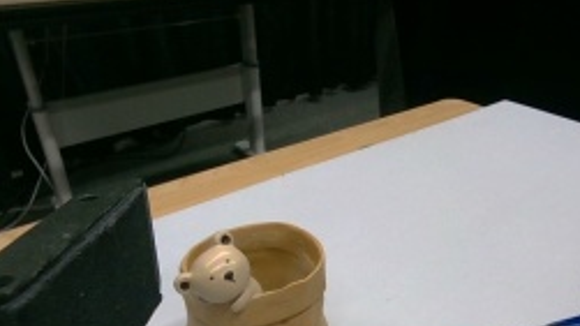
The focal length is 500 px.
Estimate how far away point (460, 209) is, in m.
0.475
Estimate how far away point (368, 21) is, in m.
2.734
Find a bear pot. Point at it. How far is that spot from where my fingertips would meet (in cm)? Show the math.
Where the fingertips would meet: at (384, 236), depth ~ 11.2 cm
Bear pot: at (255, 310), depth ~ 24.9 cm
Ahead = object depth - fingertip depth = 24.9 - 11.2 = 13.7 cm
Right of the fingertips ~ -5.2 cm
Down from the fingertips ~ 3.9 cm
Distance = sqrt(ahead**2 + right**2 + down**2) = sqrt(13.7**2 + (-5.2)**2 + 3.9**2) = 15.2 cm
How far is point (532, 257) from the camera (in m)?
0.408
